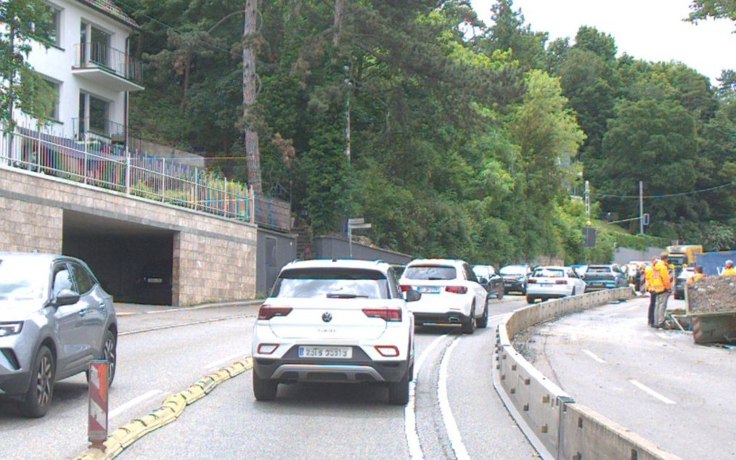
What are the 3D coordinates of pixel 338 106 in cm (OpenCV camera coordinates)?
(-117, -465, 4647)

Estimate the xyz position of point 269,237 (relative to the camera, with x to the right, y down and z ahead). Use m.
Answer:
(-3.47, 0.25, 41.16)

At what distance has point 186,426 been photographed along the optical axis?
10.9 m

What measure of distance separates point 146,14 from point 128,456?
4899 cm

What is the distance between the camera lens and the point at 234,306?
35.9 meters

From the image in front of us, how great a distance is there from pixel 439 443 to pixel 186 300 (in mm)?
25321

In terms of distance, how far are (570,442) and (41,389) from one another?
514 cm

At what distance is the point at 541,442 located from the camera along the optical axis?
34.0 ft

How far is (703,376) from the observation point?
17795mm

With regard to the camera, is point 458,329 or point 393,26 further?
point 393,26

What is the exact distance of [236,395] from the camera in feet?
44.8

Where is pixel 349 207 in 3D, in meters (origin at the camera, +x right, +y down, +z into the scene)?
(-0.73, -0.83, 45.77)

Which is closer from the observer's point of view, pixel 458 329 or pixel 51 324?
pixel 51 324

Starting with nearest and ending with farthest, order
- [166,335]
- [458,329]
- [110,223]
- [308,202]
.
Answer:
[166,335] → [458,329] → [110,223] → [308,202]

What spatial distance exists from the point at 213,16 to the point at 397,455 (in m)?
50.4

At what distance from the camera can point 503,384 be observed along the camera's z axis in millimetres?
15212

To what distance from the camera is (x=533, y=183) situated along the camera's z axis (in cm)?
7957

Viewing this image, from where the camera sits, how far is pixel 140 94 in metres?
60.2

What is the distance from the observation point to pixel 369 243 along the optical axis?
5084 cm

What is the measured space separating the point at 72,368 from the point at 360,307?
3097 mm

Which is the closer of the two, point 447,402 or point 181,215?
point 447,402

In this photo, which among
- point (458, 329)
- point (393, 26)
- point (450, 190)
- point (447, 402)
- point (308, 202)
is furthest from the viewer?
point (450, 190)

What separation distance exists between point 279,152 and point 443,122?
8.32 m
